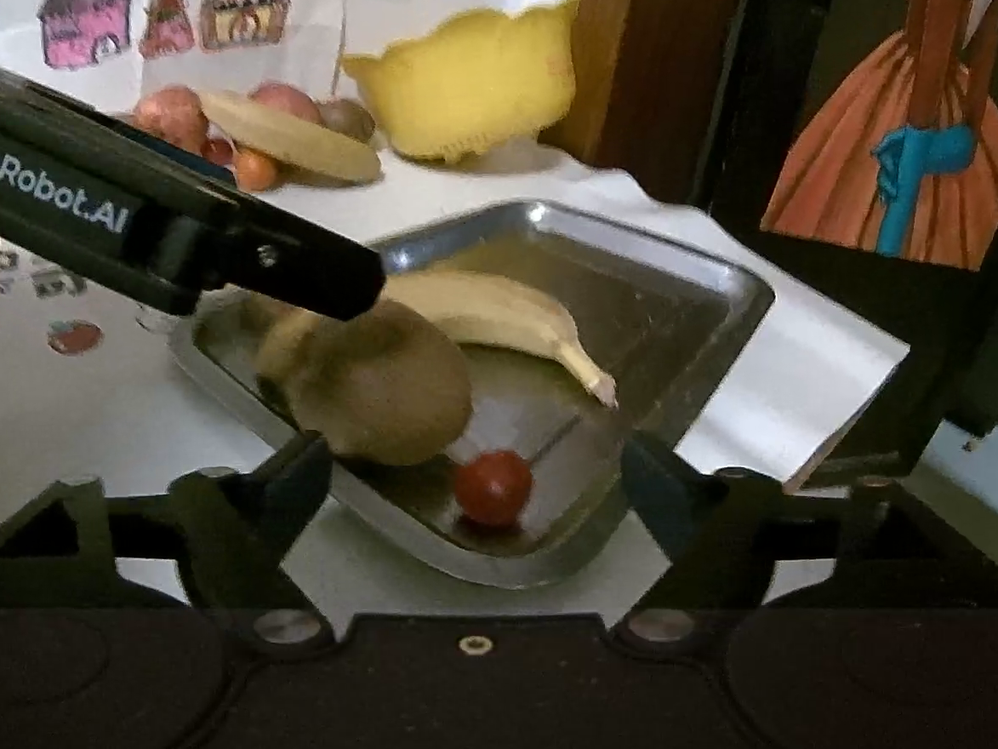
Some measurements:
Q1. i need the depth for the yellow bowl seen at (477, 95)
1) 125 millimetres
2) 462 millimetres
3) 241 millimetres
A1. 2

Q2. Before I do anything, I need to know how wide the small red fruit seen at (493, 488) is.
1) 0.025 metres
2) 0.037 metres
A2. 1

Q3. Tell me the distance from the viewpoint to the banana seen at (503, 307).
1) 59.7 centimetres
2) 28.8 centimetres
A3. 2

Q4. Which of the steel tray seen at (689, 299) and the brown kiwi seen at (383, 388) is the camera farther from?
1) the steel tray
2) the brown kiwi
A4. 1

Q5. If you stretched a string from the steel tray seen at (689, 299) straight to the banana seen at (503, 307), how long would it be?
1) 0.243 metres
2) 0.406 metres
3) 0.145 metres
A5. 3

